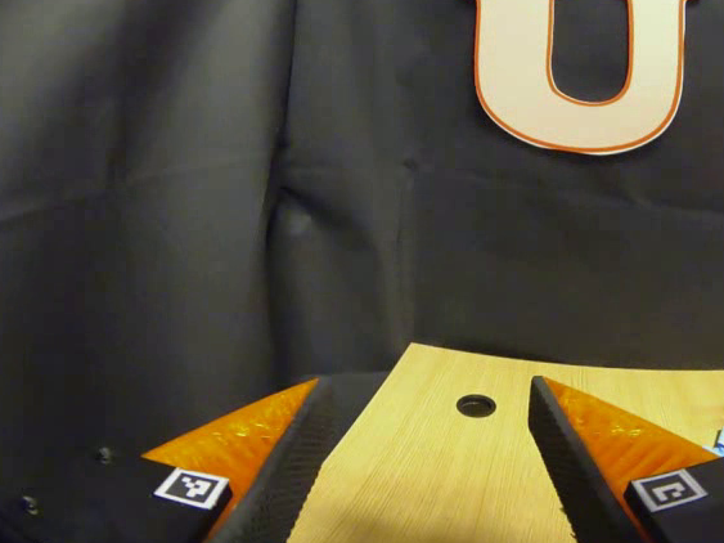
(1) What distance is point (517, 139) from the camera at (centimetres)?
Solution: Approximately 51.7 centimetres
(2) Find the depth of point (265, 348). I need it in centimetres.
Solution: Approximately 58.0 centimetres
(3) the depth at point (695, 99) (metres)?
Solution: Approximately 0.347 metres
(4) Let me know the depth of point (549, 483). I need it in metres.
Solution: Approximately 0.381 metres
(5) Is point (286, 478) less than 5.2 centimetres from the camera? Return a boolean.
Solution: False
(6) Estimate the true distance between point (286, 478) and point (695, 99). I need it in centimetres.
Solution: Approximately 58.6 centimetres
